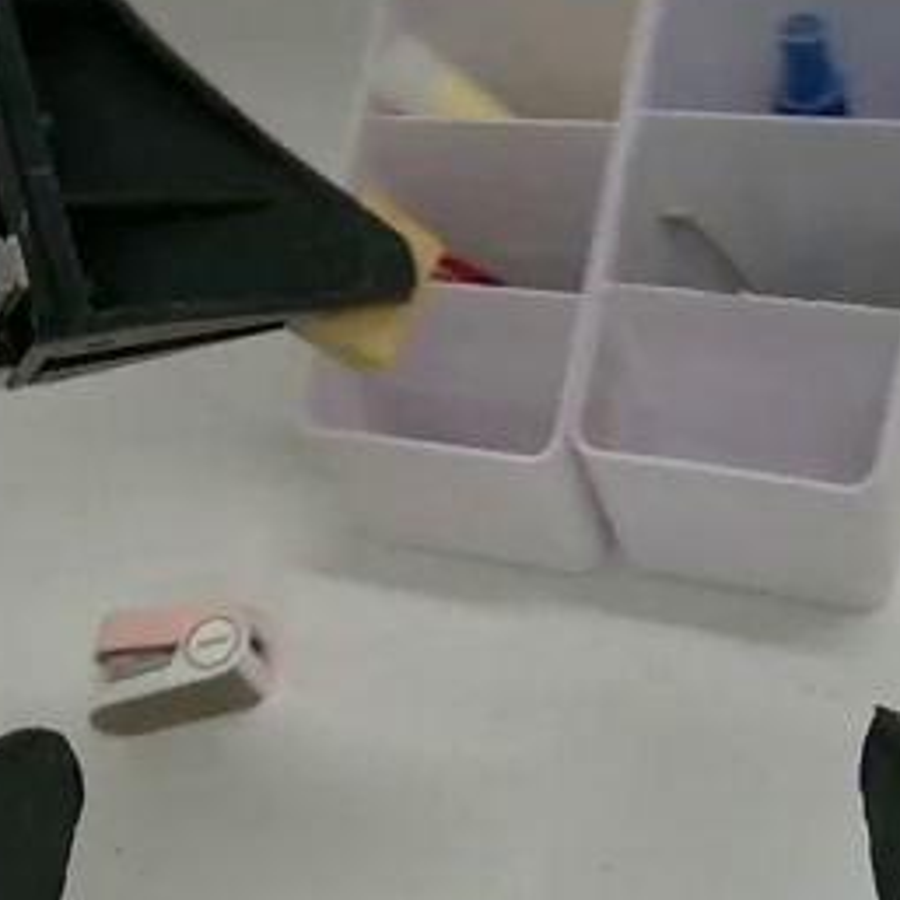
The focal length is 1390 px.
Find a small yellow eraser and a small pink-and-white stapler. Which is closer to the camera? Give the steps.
Small yellow eraser: pixel (362, 337), depth ≈ 29.3 cm
Small pink-and-white stapler: pixel (176, 663), depth ≈ 47.2 cm
Compare the depths: 29.3 < 47.2
Answer: small yellow eraser
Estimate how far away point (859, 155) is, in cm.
40.6
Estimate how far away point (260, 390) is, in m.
0.56
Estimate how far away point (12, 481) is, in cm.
57.7
